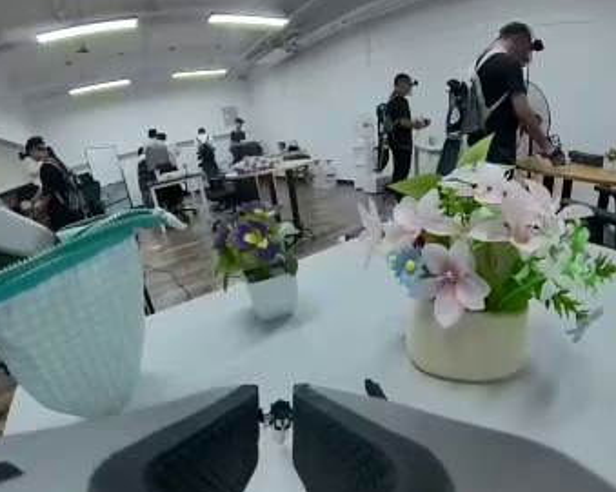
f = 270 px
Q: Point column 39, row 124 is how far from point column 186, row 291? Give it in inches.
A: approx 202.9 inches
Q: Point column 498, row 336 is how far from point column 24, row 342? Give it in inches.
A: approx 15.0 inches
Q: Point column 527, row 218 is how far from point column 191, row 276? Give it in inches.
A: approx 96.3 inches
Q: Give me the depth of point column 498, row 336. Give it in inches.
A: Around 8.6 inches.
Q: Where along the depth axis is point column 186, row 291, counting from the camera? Give it in inches.
A: It's about 81.2 inches away.
Q: how far away is point column 39, row 124 from the camera in this shot
Give it in inches.
A: Somewhere near 140.9 inches.
Q: Of point column 527, row 218 and point column 191, row 276, which is a longer way from the camera?
A: I think point column 191, row 276.
